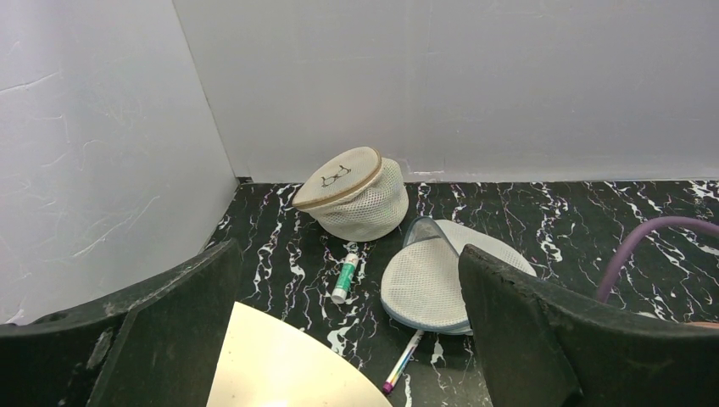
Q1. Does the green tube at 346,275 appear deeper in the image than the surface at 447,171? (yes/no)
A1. no

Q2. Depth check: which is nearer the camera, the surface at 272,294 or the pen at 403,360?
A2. The pen at 403,360, it seems.

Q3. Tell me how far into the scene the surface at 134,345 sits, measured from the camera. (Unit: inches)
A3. Maybe 3.1 in.

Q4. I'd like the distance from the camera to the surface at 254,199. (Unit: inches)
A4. It's about 28.5 in away.

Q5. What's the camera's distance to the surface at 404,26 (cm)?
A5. About 58.2 cm.

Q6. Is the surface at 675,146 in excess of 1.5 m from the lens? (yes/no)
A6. no

